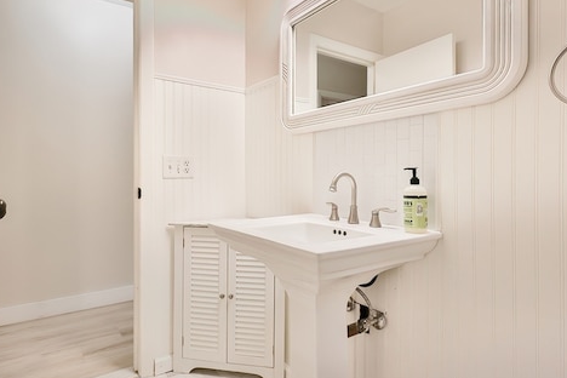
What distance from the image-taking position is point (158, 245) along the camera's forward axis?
1.87 metres

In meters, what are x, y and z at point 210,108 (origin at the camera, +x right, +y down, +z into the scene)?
(-0.46, -0.51, 2.04)

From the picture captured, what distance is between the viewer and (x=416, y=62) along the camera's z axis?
1174mm

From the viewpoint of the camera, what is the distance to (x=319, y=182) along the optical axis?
161 cm

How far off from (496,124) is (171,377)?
194 cm

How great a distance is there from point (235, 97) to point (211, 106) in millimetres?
181

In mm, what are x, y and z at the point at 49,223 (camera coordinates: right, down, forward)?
(-1850, 270, 2552)

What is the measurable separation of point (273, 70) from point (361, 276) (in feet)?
4.36

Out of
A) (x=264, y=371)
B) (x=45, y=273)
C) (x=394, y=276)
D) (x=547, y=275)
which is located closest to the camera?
(x=547, y=275)

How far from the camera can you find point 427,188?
116 centimetres

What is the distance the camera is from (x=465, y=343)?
1074 millimetres

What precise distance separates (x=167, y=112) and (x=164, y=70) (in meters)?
0.24

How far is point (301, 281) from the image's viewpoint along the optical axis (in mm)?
969

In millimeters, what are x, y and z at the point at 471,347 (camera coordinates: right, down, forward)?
(584, 490, 1059)

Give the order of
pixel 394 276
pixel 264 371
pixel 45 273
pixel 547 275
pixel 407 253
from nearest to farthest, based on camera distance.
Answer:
pixel 547 275
pixel 407 253
pixel 394 276
pixel 264 371
pixel 45 273

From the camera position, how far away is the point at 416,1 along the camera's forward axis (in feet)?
3.85

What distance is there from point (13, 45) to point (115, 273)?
1.94m

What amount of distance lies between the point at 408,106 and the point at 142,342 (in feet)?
5.86

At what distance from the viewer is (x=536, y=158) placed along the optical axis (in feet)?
2.96

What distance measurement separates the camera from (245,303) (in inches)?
71.0

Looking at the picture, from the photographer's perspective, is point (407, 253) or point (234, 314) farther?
point (234, 314)

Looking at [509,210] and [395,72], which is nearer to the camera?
[509,210]

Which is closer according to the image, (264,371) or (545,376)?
(545,376)
